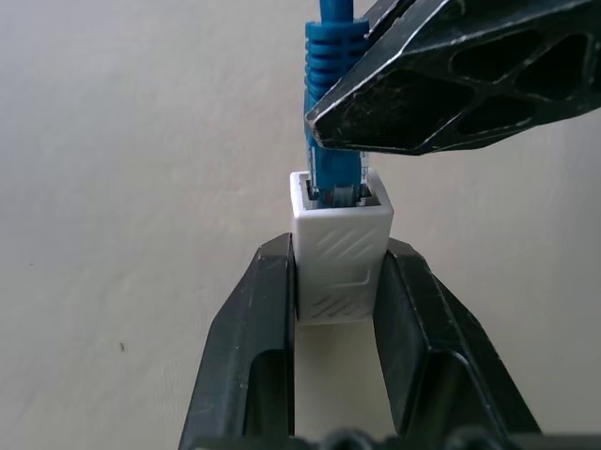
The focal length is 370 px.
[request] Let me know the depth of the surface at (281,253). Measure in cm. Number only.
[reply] 8.2
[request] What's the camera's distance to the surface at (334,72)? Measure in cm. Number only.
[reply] 6.6
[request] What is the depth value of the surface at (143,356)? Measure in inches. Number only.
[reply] 3.7
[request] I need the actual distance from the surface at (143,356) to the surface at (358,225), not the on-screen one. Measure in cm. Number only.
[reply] 6.5
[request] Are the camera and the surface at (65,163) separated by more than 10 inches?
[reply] no
